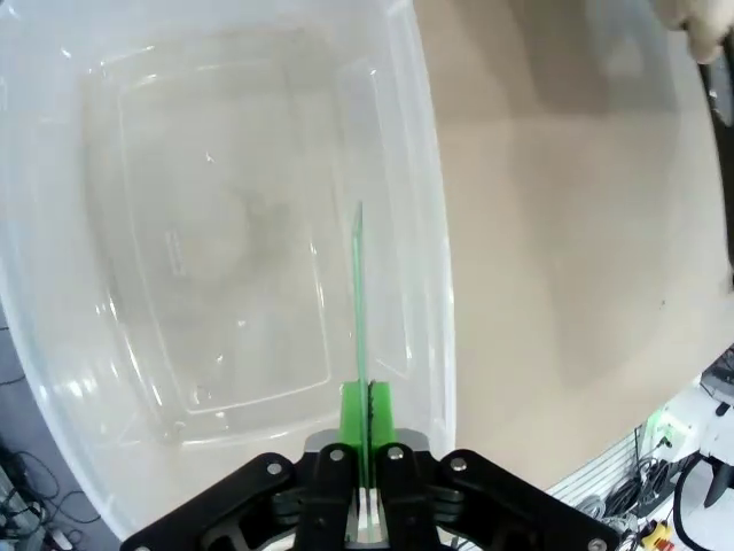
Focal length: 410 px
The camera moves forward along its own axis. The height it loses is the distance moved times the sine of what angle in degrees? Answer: 68°
